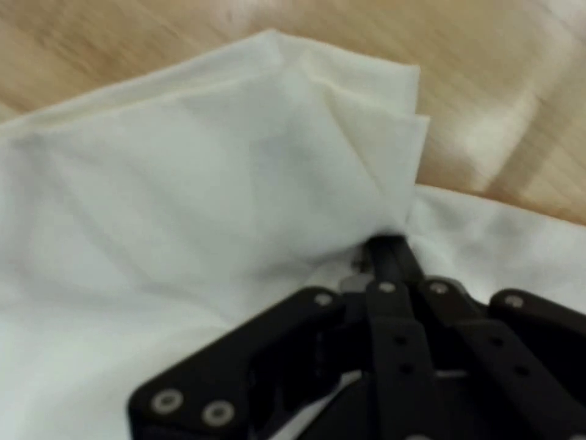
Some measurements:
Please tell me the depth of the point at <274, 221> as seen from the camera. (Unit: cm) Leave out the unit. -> 17.1
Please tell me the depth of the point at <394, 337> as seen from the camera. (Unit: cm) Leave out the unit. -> 9.6
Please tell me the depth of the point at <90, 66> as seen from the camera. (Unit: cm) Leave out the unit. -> 15.9
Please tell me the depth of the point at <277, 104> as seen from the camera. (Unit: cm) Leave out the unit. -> 15.5
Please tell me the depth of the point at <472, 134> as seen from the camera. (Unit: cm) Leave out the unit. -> 16.1
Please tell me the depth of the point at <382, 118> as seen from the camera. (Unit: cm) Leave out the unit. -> 15.7
